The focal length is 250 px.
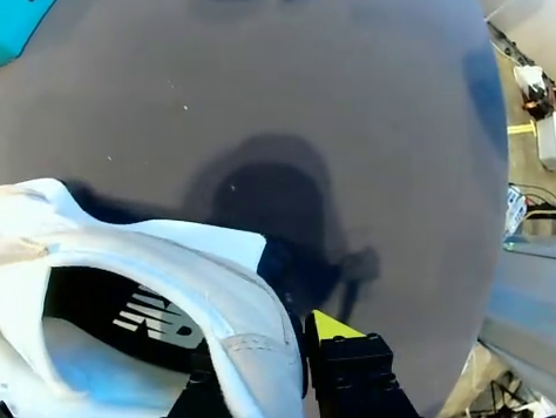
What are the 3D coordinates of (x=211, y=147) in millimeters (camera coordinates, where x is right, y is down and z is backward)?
(-44, -41, -157)

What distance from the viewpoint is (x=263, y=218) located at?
0.517 ft

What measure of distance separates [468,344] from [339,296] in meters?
0.17

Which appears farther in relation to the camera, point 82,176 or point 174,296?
point 82,176

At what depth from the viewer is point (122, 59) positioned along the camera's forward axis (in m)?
0.15

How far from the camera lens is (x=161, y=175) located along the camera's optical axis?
0.15 m

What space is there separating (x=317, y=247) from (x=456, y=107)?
0.18 metres

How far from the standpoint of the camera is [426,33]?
169mm

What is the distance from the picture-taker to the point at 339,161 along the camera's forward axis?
16.1cm

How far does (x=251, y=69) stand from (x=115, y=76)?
0.12 m

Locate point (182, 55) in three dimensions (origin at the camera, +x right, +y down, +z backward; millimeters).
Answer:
(-76, -119, -156)

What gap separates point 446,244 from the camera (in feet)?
0.54

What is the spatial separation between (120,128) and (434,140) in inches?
9.64

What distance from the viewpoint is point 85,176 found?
0.15 meters

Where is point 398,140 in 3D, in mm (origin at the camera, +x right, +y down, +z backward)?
(88, -52, -164)

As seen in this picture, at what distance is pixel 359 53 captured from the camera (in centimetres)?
16.4

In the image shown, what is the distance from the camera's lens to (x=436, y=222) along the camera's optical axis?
16.4 cm

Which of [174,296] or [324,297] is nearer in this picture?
[174,296]

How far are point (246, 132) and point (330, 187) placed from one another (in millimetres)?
66

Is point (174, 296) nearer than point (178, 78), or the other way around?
point (174, 296)

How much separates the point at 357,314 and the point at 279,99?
0.16m
